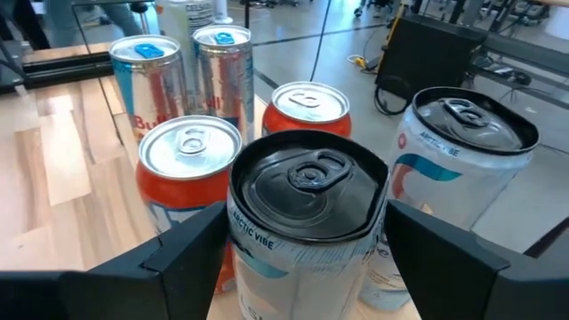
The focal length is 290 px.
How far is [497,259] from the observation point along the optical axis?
0.06 meters

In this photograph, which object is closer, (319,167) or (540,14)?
(319,167)

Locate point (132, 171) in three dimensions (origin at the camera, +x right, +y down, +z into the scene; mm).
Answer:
(-195, 12, 370)

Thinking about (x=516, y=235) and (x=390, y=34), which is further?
(x=390, y=34)

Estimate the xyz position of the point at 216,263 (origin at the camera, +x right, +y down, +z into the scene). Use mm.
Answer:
(-21, 32, 91)

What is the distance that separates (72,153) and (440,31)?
231.6 centimetres

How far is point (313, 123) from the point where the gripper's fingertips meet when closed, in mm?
94

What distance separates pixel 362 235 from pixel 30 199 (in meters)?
0.40

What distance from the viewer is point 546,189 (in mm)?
1634

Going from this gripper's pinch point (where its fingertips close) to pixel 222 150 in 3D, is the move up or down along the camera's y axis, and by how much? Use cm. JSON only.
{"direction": "up", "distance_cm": 2.5}

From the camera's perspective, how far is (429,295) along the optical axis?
0.08 meters

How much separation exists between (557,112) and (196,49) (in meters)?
3.18

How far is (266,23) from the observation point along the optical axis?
3623 millimetres

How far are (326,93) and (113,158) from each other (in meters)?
0.31

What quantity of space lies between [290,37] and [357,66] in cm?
91.9

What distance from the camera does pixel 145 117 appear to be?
0.24 m

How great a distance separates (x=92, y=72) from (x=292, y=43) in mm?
2903

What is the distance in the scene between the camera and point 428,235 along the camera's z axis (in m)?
0.08

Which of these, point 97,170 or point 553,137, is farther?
point 553,137

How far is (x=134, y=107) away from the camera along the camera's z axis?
23.9 cm

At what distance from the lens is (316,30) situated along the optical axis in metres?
3.55

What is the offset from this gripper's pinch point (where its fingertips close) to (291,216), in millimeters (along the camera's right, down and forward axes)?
(-8, -3, -28)

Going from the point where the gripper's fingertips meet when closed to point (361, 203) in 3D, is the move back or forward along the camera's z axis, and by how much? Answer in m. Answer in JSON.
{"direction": "back", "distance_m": 0.024}

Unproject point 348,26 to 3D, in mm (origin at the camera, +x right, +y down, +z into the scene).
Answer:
(862, -1758, 3698)

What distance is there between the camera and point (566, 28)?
2933mm

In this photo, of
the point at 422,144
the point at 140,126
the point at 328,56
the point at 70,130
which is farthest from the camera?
the point at 328,56

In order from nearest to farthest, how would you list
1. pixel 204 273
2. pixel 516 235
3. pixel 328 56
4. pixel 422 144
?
pixel 204 273
pixel 422 144
pixel 516 235
pixel 328 56
